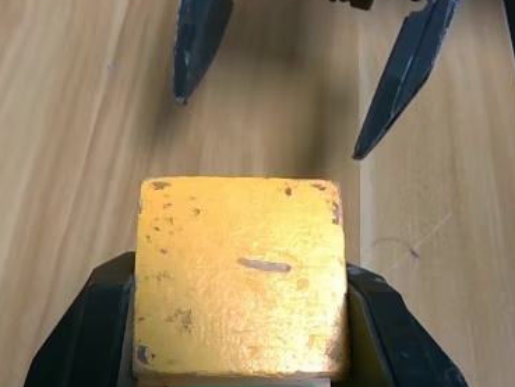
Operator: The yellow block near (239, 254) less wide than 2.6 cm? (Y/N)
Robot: N.
